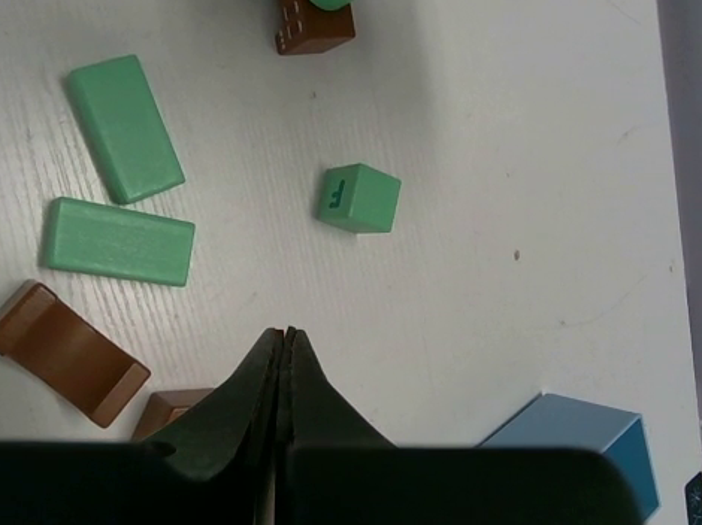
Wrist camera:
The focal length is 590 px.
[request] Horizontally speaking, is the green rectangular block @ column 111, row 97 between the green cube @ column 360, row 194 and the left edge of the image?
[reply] yes
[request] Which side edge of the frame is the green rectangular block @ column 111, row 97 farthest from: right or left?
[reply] right
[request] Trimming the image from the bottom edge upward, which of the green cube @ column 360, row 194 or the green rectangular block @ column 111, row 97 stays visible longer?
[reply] the green rectangular block
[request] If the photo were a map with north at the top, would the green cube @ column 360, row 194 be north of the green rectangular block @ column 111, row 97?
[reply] no
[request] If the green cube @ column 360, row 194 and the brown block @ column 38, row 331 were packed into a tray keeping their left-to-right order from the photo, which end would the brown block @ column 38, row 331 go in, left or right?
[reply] left
